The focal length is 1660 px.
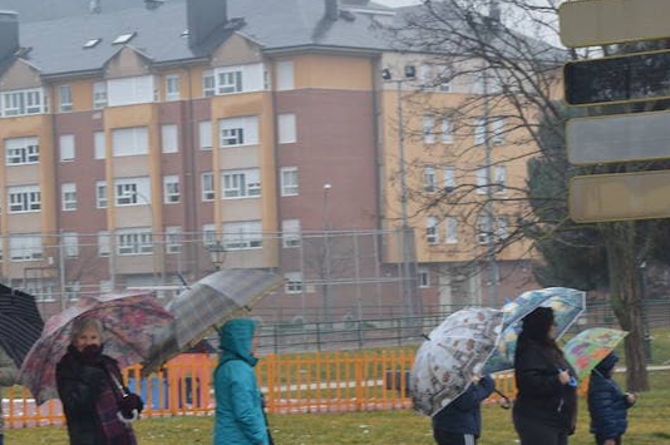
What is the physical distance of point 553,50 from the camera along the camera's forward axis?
33.9 metres

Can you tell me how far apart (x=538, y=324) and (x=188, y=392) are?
577 inches

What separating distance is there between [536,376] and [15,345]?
4.03m

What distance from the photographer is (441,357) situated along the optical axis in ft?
40.9

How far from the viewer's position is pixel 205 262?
5057 cm

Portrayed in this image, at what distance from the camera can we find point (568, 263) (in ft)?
147

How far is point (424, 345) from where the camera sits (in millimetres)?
12812

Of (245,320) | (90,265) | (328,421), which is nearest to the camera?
(245,320)

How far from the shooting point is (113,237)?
44.3m

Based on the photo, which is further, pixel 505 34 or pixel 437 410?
pixel 505 34

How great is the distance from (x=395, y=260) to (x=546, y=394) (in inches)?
2205

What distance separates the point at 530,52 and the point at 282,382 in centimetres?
857

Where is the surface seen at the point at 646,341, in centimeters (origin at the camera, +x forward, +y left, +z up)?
(4945, -921, -353)

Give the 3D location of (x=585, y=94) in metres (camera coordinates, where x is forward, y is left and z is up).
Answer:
(16.19, -2.41, 1.23)

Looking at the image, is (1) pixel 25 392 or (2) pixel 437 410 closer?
(2) pixel 437 410

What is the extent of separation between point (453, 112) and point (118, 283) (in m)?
17.3

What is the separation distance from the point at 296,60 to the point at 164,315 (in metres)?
68.9

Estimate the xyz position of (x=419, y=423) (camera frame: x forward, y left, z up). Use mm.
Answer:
(23984, -1226, -2904)

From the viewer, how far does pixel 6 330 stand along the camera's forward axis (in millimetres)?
12162

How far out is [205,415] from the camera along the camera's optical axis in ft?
85.0

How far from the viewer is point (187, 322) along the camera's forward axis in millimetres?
10806

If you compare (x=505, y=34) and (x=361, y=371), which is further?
(x=505, y=34)

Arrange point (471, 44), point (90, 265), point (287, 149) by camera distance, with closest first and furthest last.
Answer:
point (471, 44) → point (90, 265) → point (287, 149)
